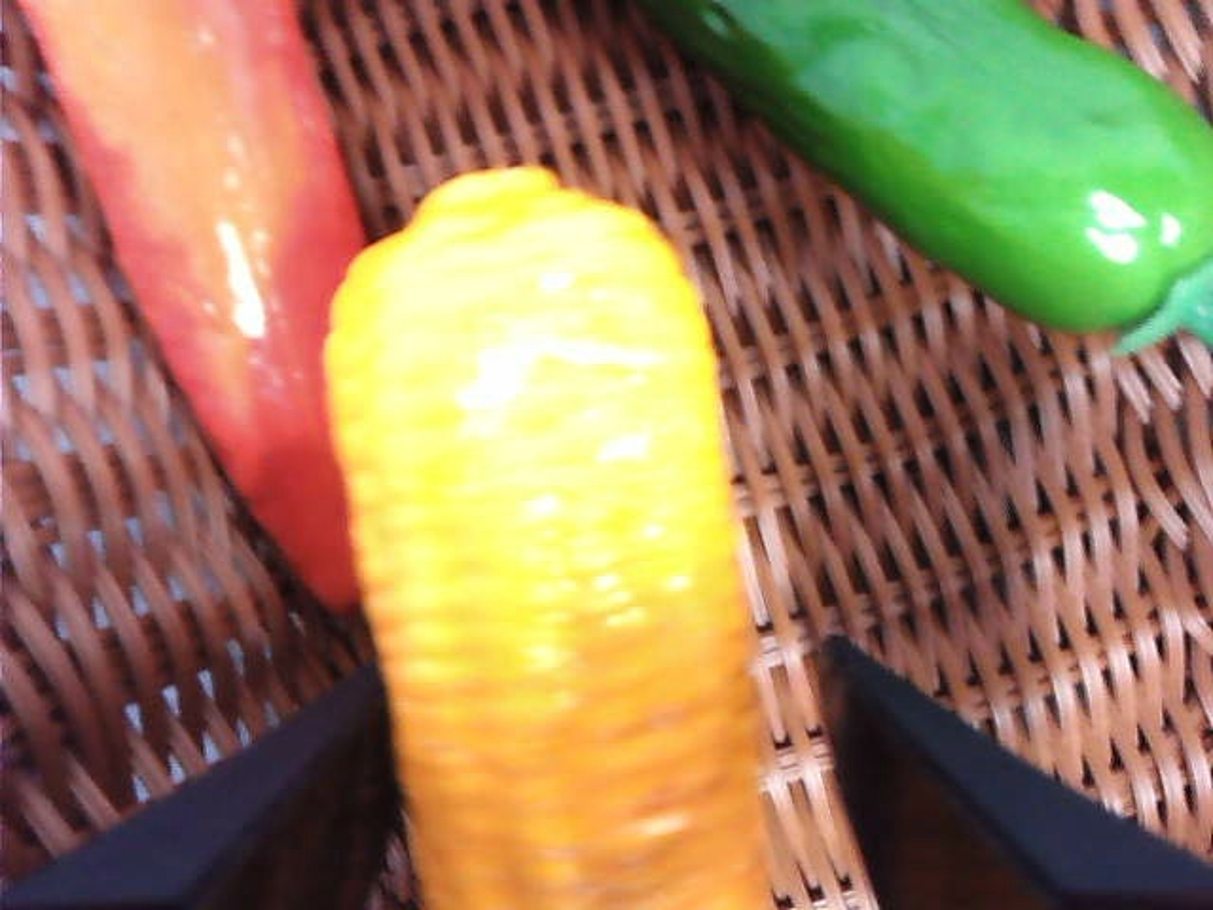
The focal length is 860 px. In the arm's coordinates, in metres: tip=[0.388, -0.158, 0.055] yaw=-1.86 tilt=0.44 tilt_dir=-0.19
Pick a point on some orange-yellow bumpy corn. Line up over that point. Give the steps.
Orange-yellow bumpy corn: at (550, 569)
Where the gripper would land: (627, 663)
Gap right in the image ≈ -0.007 m
Gap up in the image ≈ 0.014 m
Image right, in the arm's axes = (cos(yaw), sin(yaw)) = (cos(-1.86), sin(-1.86)) = (-0.285, -0.958)
Image up, in the arm's axes = (-sin(yaw), cos(yaw)) = (0.958, -0.285)
Move = gap right × image right + gap up × image up = -0.007 × (-0.285, -0.958) + 0.014 × (0.958, -0.285) = (0.015, 0.003) m
Goal = tip + move = (0.388, -0.158) + (0.015, 0.003) = (0.403, -0.155) m
Length of the move = √(0.015² + 0.003²) = 0.015 m
Lined up already (within 0.02 m)? 0.015 < 0.02, so yes
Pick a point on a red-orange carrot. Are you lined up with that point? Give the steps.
Red-orange carrot: at (209, 247)
Where the gripper would land: (627, 663)
Gap right in the image ≈ -0.053 m
Gap up in the image ≈ 0.055 m
Image right, in the arm's axes = (cos(yaw), sin(yaw)) = (cos(-1.86), sin(-1.86)) = (-0.285, -0.958)
Image up, in the arm's axes = (-sin(yaw), cos(yaw)) = (0.958, -0.285)
Move = gap right × image right + gap up × image up = -0.053 × (-0.285, -0.958) + 0.055 × (0.958, -0.285) = (0.068, 0.035) m
Goal = tip + move = (0.388, -0.158) + (0.068, 0.035) = (0.456, -0.123) m
Length of the move = √(0.068² + 0.035²) = 0.076 m
Lined up (within 0.02 m)? 0.076 ≥ 0.02, so no
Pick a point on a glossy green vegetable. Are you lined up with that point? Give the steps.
Glossy green vegetable: at (967, 152)
Where the gripper would land: (627, 663)
Gap right in the image ≈ 0.044 m
Gap up in the image ≈ 0.067 m
Image right, in the arm's axes = (cos(yaw), sin(yaw)) = (cos(-1.86), sin(-1.86)) = (-0.285, -0.958)
Image up, in the arm's axes = (-sin(yaw), cos(yaw)) = (0.958, -0.285)
Move = gap right × image right + gap up × image up = 0.044 × (-0.285, -0.958) + 0.067 × (0.958, -0.285) = (0.052, -0.061) m
Goal = tip + move = (0.388, -0.158) + (0.052, -0.061) = (0.440, -0.219) m
Length of the move = √(0.052² + (-0.061)²) = 0.080 m
Lined up (within 0.02 m)? 0.080 ≥ 0.02, so no
